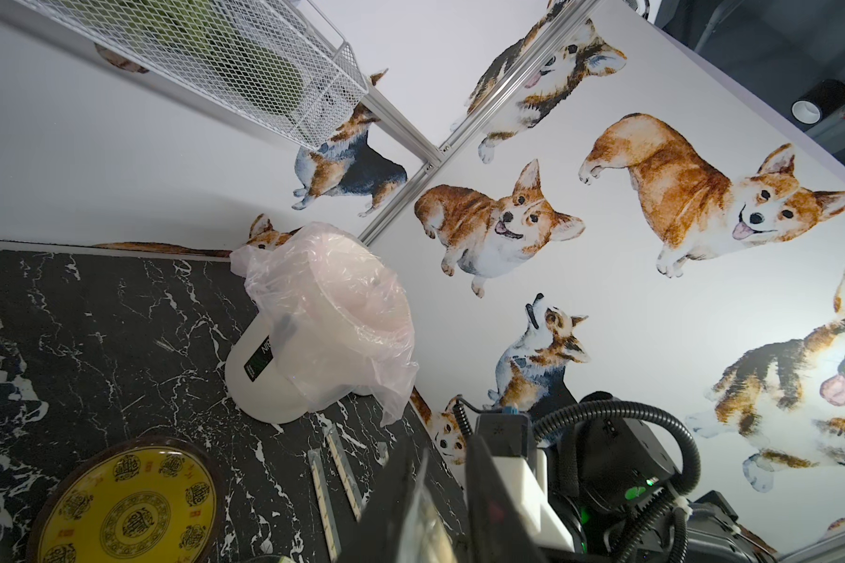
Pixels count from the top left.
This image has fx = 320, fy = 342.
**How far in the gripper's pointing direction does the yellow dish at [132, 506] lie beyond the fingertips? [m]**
Estimated 0.126 m.

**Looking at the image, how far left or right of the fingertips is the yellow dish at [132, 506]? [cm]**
Roughly 31.7 cm left for the yellow dish at [132, 506].

